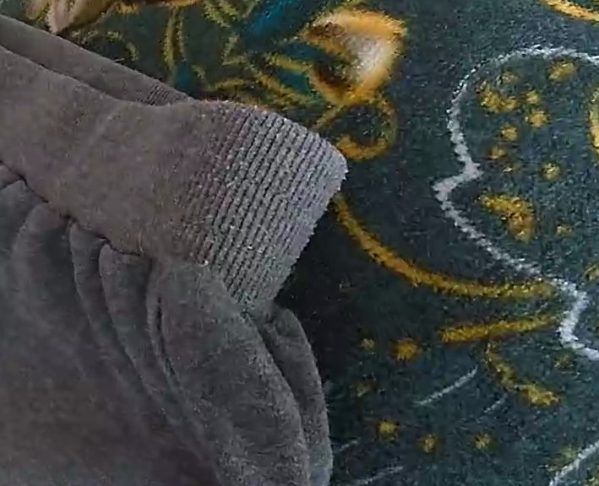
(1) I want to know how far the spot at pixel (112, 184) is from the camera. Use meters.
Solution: Approximately 0.142m.
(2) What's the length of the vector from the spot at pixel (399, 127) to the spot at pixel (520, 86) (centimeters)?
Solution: roughly 3.4cm
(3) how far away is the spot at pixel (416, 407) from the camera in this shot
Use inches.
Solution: Estimated at 4.6in.
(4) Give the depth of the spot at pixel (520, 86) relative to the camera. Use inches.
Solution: About 4.7in from the camera.
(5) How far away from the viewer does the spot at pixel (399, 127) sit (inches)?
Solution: Close to 5.2in.
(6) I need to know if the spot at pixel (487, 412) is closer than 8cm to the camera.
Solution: No.
